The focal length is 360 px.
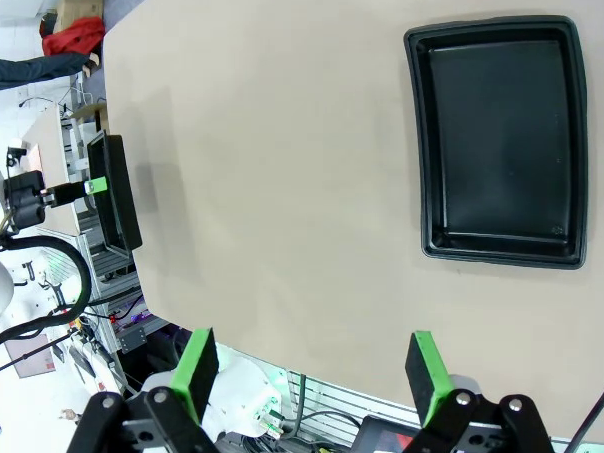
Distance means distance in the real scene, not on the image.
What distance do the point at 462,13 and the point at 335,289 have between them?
31.2cm

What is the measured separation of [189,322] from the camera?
620 millimetres

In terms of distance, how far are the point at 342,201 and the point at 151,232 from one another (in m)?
0.404

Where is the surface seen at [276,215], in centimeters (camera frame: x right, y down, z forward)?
(-3.0, -1.3, 42.2)

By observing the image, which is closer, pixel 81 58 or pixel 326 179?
pixel 326 179

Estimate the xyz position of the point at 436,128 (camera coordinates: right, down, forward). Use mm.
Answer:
(112, -83, 279)

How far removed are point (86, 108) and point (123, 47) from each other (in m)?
1.353

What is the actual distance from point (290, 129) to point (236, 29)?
149 mm

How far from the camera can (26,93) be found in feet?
7.326

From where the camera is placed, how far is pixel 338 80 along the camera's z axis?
330 millimetres

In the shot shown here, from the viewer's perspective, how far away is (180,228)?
1.815 ft

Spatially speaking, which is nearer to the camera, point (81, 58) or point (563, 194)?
point (563, 194)

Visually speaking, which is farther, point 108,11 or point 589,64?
point 108,11

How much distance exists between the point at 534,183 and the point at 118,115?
65.8 centimetres

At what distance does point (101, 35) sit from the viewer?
2065 millimetres

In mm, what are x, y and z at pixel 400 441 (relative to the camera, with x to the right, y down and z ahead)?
(175, 382, 541)

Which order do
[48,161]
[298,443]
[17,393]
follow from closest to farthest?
[298,443], [48,161], [17,393]

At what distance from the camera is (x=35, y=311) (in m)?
1.234

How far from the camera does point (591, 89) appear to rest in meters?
0.198

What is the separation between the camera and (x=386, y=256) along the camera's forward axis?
350 mm

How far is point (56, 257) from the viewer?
5.515 ft

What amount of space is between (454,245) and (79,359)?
2268 millimetres

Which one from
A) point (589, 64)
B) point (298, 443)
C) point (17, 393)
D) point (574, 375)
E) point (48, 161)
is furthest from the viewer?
point (17, 393)
